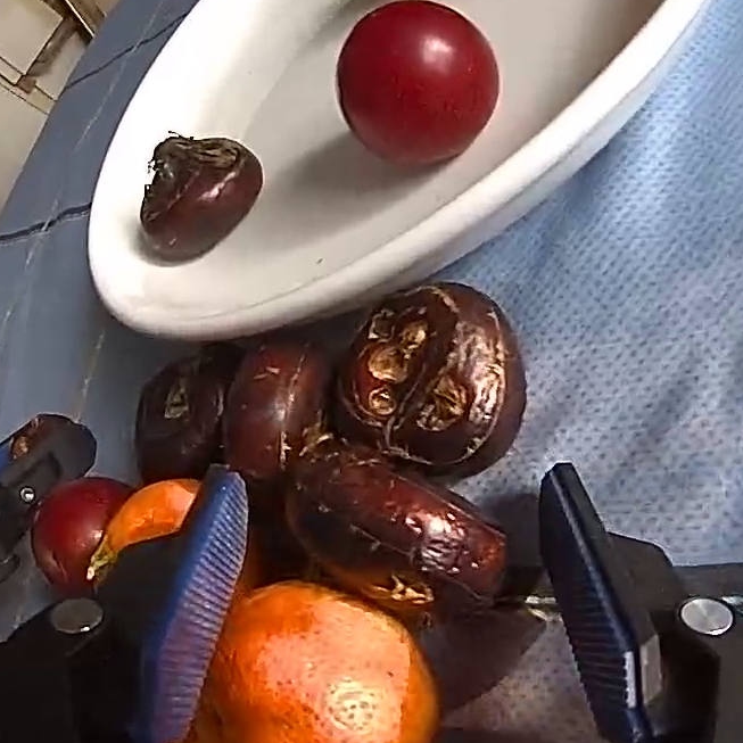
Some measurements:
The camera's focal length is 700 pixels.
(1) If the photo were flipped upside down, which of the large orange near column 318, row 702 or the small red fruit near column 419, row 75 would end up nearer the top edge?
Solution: the large orange
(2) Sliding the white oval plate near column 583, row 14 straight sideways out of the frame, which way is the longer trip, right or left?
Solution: left
